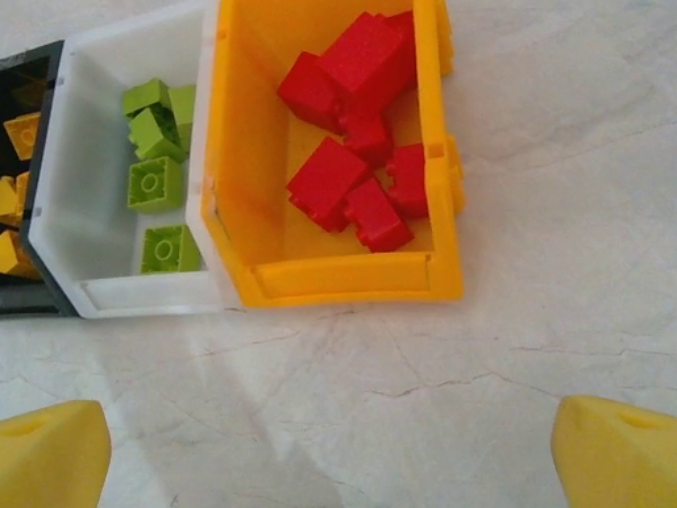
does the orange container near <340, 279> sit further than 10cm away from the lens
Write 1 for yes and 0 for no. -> 1
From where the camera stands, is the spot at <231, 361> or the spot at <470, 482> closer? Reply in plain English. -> Of the spot at <470, 482> and the spot at <231, 361>, the one nearer the lens is the spot at <470, 482>.
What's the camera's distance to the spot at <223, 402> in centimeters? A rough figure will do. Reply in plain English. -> Relative to the camera, the spot at <223, 402> sits at a depth of 32cm.
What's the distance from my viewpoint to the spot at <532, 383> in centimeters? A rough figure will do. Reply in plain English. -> The range from the camera to the spot at <532, 383> is 26cm.
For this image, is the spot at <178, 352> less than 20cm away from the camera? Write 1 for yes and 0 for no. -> 0
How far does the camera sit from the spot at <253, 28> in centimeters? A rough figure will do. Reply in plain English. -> The distance between the lens and the spot at <253, 28> is 30cm.
